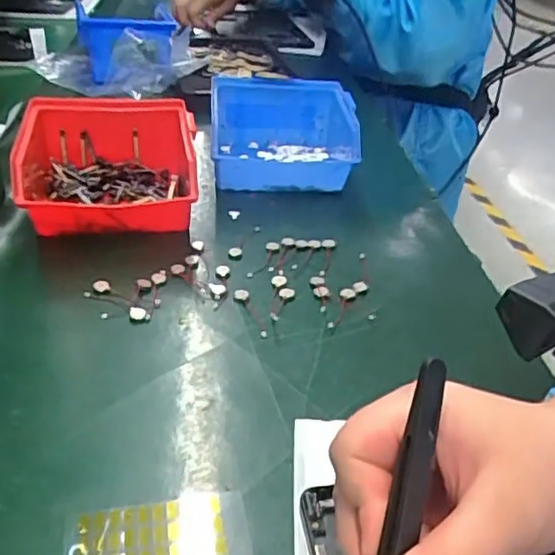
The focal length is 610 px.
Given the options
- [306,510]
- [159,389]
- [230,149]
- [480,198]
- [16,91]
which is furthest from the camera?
[480,198]

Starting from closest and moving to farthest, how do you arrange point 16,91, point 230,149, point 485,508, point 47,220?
1. point 485,508
2. point 47,220
3. point 230,149
4. point 16,91

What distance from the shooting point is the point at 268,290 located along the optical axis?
1.325 feet

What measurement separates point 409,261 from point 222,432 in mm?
208

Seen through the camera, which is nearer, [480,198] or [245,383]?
[245,383]

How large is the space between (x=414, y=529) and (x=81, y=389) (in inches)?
7.58

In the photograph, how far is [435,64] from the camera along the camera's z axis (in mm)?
737

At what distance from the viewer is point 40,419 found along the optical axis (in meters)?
0.304

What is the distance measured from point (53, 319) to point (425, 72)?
0.555 meters

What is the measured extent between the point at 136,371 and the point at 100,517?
93mm

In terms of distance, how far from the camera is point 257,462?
288 mm

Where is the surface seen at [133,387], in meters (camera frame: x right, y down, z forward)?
(-0.077, 0.059, 0.325)

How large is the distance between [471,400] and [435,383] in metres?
0.023

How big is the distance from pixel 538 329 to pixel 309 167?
265 millimetres

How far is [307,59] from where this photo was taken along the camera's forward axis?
0.882m

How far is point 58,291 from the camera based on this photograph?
0.396 m

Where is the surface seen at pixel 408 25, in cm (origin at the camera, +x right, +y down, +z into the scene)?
(15.2, -29.1, 70.8)

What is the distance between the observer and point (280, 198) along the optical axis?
52.1 cm

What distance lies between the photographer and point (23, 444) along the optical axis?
0.290 metres

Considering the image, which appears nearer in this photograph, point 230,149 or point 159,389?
point 159,389

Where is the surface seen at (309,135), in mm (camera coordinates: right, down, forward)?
(31, -138, 595)

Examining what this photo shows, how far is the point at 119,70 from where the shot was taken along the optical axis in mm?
691

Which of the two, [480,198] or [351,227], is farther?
[480,198]
